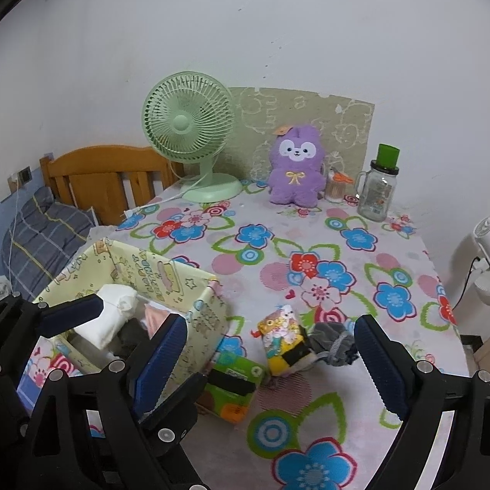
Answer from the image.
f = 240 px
Q1. Suppose the image is rotated so its right edge becomes the top edge. Would the green desk fan located at <187, 115> be above or below the purple plush located at <296, 179>?
A1. below

Q2. If the gripper ignored the item closer to the image's bottom edge, which of the purple plush located at <296, 179> or the green packet located at <234, 377> would it pick?
A2. the purple plush

